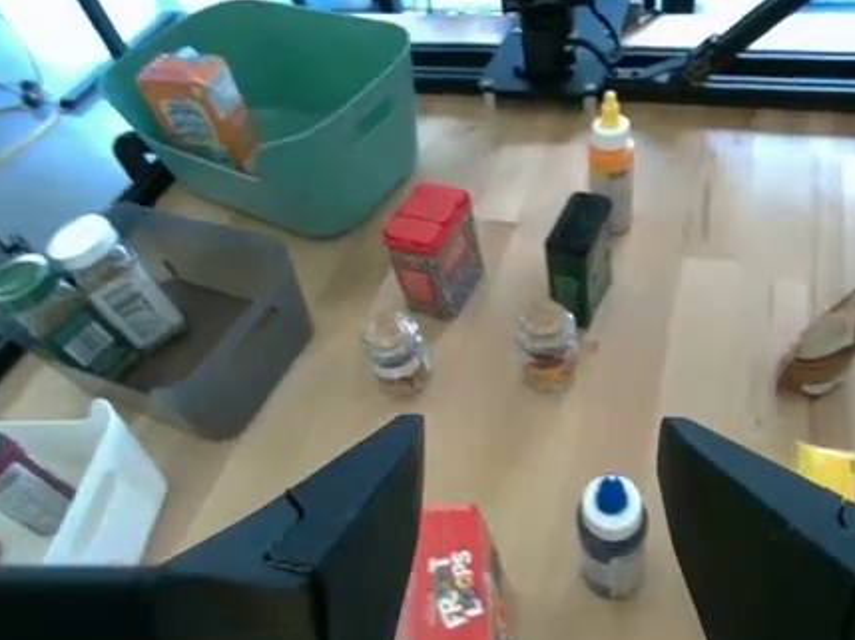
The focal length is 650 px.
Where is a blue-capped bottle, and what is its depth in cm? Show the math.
Position in the image: (608, 513)
Edges: (580, 536), (644, 536)
Apparent size = 644 - 580 = 64 px
Real size ≈ 2.9 cm
Depth = focal length · real size / apparent size = 650 · 2.9 / 64 = 29.5 cm
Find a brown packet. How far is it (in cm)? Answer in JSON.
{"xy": [826, 347], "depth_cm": 38.3}
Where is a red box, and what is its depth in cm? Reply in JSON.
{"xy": [455, 617], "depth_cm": 24.6}
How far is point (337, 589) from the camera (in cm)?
6.4
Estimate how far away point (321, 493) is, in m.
0.07
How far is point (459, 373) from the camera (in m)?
0.47
